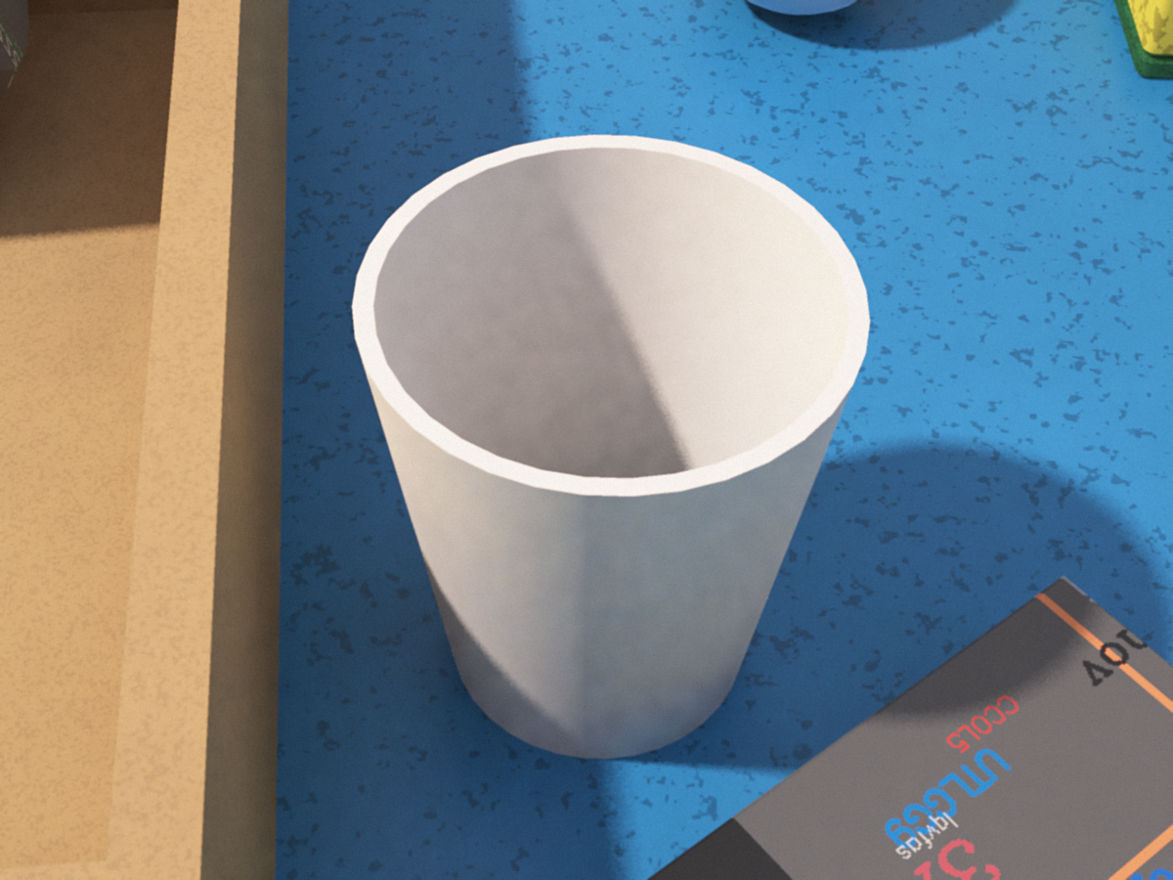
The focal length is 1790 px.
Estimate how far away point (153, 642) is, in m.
0.23
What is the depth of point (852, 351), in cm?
25.8
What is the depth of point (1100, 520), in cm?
34.7
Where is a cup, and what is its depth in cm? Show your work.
Pixel: (606, 374)
Edges: (463, 684), (679, 143)
Span in pixels = √((679 − 463)² + (684 − 143)²) = 583 px
True span ≈ 10.0 cm
Distance from the camera = focal length × true span ÷ span in pixels = 1790 × 10.0 ÷ 583 = 30.7 cm
